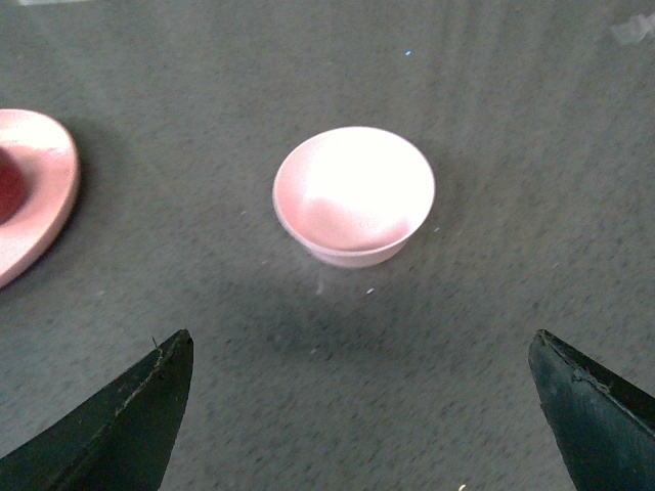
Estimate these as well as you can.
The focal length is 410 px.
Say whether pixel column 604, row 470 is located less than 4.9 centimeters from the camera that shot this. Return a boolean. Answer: False
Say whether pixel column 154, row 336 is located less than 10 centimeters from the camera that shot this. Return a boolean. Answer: False
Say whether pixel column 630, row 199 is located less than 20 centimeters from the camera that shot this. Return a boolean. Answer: False
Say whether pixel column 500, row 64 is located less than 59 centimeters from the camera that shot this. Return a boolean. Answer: True
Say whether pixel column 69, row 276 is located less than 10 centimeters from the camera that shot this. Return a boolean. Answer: False
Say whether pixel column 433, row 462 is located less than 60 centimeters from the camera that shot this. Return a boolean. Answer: True
